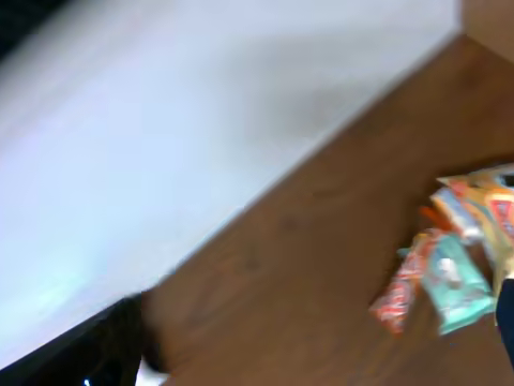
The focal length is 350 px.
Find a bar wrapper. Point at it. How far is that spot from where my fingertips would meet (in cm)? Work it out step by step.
Where the fingertips would meet: pixel (308, 319), depth ≈ 9.5 cm
Bar wrapper: pixel (392, 306), depth ≈ 50.0 cm
Forward = object depth - fingertip depth = 50.0 - 9.5 = 40.5 cm
Right of the fingertips ≈ 12.0 cm
Down from the fingertips ≈ 13.0 cm
Distance = √(forward² + right² + down²) = √(40.5² + 12.0² + 13.0²) = 44.2 cm
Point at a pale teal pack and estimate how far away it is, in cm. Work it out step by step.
Pixel: (454, 283)
Edges: (439, 240), (469, 323)
Apparent size = √((469 - 439)² + (323 - 240)²) = 88 px
Actual size ≈ 11.3 cm
Depth = focal length · actual size / apparent size = 350 · 11.3 / 88 = 44.9 cm
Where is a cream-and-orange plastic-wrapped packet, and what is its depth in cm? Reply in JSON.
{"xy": [501, 192], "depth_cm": 45.7}
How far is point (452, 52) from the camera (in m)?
0.639
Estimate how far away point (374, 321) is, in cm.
50.3
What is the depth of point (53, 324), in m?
0.555
